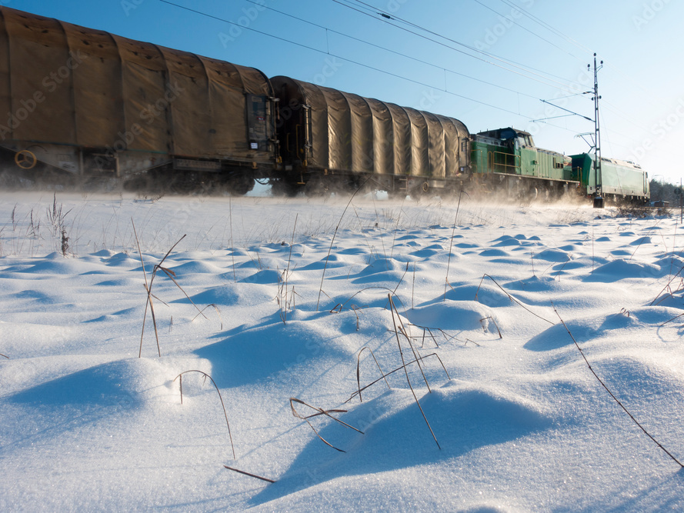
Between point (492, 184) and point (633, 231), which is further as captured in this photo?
point (492, 184)

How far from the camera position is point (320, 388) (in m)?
1.12

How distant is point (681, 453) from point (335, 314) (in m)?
1.19

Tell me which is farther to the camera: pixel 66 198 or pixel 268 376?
pixel 66 198

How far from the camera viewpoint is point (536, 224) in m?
8.15

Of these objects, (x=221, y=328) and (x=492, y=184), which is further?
(x=492, y=184)

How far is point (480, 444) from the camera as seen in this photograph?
0.76 metres

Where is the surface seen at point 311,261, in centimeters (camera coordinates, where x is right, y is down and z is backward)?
(-27, 5, -347)

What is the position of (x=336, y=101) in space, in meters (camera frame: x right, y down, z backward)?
(-0.16, -4.65, -11.75)

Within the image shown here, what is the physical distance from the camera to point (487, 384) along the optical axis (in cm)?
98

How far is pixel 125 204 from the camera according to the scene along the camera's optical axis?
261 inches

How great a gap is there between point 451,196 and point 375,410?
1502cm

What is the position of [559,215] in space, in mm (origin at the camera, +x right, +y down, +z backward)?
(5640, -1056, -10122)

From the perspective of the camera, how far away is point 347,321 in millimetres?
1568

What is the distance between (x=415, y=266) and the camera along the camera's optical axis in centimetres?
288

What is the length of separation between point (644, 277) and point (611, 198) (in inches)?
1076

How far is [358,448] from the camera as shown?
84 centimetres

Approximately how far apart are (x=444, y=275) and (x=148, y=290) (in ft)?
6.58

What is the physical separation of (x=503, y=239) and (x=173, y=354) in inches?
170

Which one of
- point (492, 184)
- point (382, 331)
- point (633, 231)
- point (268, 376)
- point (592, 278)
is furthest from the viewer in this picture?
point (492, 184)

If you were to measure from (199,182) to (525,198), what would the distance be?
14688 millimetres

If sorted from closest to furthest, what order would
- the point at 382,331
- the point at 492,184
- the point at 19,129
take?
1. the point at 382,331
2. the point at 19,129
3. the point at 492,184

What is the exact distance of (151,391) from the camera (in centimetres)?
101
